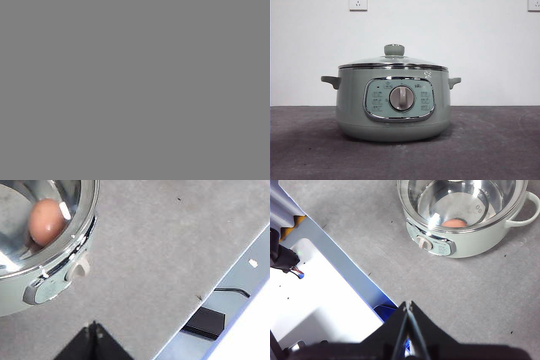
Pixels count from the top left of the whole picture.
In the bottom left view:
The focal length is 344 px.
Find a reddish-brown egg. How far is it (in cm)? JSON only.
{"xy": [45, 221], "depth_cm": 38.4}
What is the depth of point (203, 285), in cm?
49.8
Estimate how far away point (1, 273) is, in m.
0.30
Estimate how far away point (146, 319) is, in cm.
46.2
